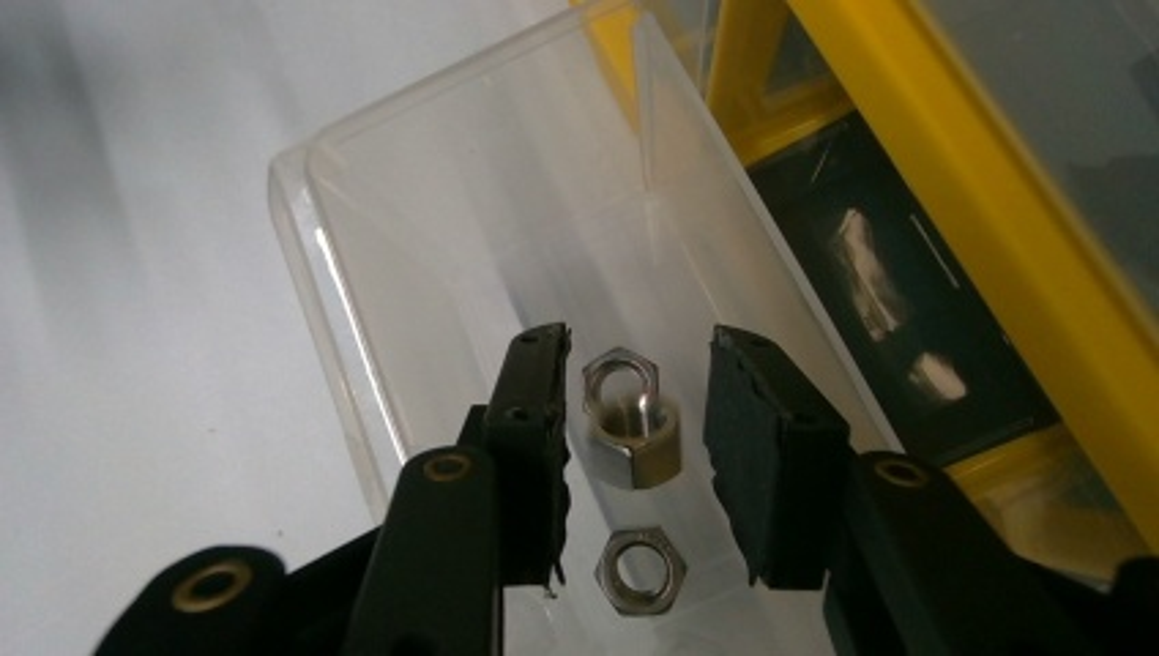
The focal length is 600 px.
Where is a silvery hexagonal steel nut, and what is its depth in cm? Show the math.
Position in the image: (632, 602)
Edges: (641, 528), (641, 613)
Apparent size = 613 − 528 = 85 px
True size ≈ 2.0 cm
Depth = focal length × true size / apparent size = 600 × 2.0 / 85 = 14.1 cm
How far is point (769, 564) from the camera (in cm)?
7.5
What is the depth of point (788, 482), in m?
0.072
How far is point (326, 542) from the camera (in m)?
0.194
